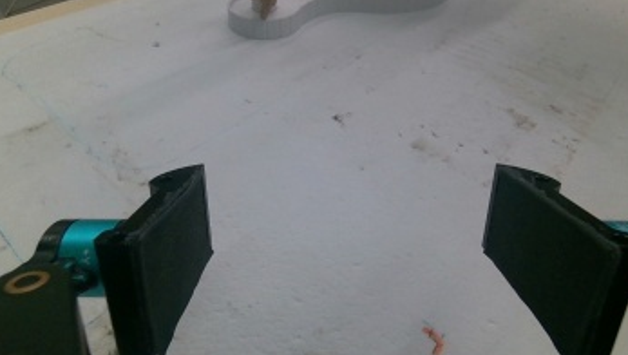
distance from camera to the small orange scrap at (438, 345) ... 14.8 cm.
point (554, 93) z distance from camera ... 27.3 cm.
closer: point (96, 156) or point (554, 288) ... Point (554, 288).
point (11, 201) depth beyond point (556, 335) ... 10.7 cm.
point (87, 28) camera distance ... 30.7 cm.
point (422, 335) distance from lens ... 15.0 cm.
